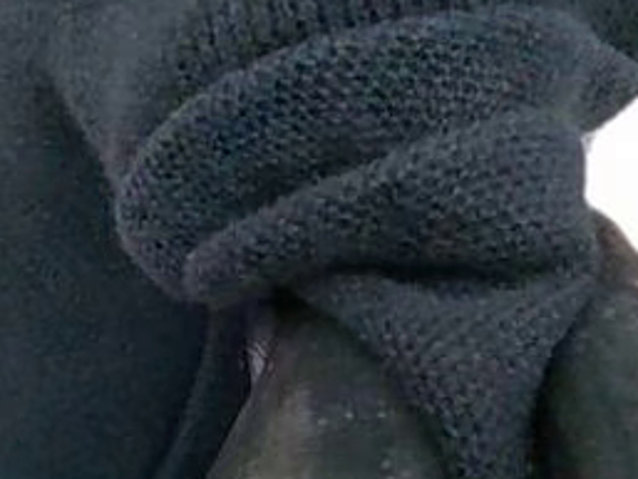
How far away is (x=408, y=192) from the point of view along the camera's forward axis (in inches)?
2.56

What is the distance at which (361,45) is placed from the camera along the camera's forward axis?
2.67 inches

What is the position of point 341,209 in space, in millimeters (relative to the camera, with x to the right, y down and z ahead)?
(2, -2, 67)

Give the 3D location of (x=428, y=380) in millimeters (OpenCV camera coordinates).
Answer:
(7, 9, 63)

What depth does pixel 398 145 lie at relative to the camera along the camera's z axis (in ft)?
0.222

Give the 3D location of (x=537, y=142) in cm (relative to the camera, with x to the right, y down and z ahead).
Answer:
(1.5, -0.6, 6.8)

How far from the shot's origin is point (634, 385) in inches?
2.41

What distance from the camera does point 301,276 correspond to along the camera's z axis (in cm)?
7.1

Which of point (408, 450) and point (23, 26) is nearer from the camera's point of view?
point (408, 450)

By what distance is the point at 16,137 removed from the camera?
4.56 inches

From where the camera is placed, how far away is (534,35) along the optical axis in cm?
7.0

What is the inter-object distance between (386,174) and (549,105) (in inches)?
0.56

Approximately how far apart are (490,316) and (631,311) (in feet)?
0.035

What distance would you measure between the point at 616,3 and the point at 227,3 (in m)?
0.036

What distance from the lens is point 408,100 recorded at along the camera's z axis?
6.7cm

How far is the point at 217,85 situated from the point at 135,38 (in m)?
0.013

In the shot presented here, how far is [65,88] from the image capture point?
100 millimetres
